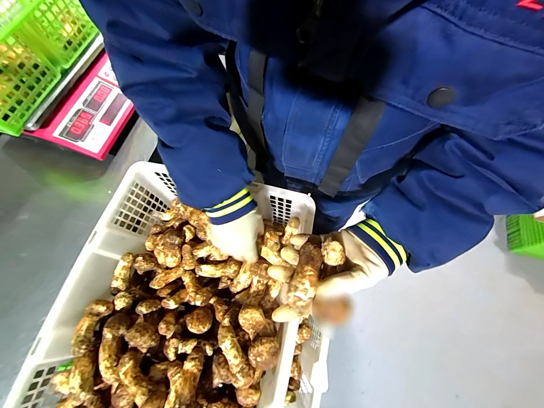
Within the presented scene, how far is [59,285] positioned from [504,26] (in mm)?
614

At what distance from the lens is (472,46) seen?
125mm

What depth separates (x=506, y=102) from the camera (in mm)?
144

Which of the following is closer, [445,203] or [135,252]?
[445,203]

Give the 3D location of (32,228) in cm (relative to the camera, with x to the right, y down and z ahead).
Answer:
(-45.0, 4.6, 44.1)

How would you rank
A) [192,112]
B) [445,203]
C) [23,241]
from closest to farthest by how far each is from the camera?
1. [445,203]
2. [192,112]
3. [23,241]

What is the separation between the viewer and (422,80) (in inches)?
5.86

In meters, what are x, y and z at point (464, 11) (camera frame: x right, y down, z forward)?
(0.098, -0.098, 0.119)

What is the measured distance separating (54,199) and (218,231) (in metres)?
0.374

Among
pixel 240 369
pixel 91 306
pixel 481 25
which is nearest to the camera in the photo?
pixel 481 25

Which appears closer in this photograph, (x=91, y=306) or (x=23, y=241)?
(x=91, y=306)

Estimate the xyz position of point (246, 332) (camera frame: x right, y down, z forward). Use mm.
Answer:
(-42, 208, 380)

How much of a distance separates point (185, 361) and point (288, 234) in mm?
267

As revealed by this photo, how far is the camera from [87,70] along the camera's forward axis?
486 mm

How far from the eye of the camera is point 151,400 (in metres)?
0.326

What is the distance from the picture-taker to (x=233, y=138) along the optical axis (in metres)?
0.300

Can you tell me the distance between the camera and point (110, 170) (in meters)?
0.492

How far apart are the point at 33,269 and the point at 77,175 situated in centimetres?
19.3

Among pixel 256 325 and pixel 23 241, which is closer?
pixel 256 325

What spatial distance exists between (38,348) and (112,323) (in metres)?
0.090

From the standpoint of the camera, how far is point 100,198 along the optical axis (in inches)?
18.55

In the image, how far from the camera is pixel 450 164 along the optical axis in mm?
257

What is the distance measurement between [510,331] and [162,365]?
153.2 cm
